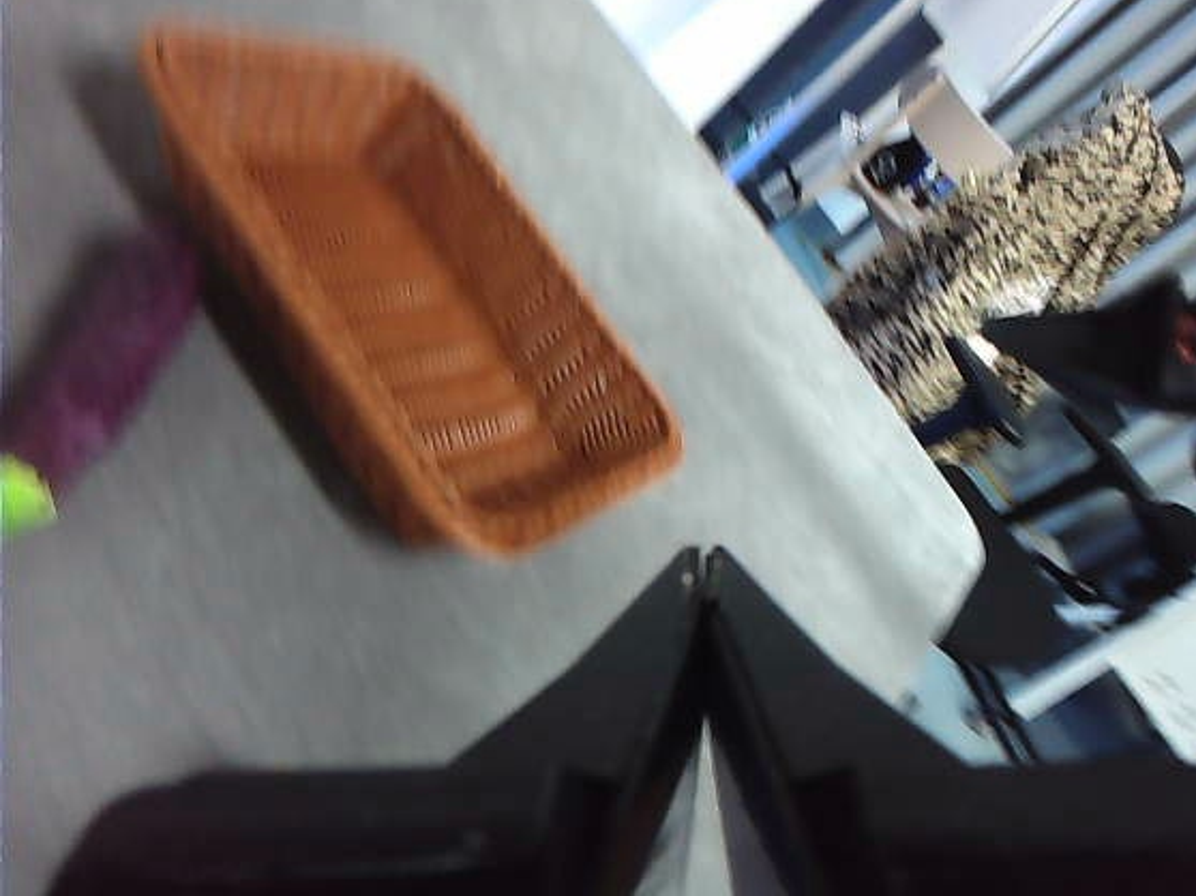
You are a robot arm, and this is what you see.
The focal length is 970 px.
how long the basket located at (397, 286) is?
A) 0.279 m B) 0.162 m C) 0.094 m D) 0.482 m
A) 0.279 m
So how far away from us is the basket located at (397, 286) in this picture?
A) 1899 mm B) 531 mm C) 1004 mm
B) 531 mm
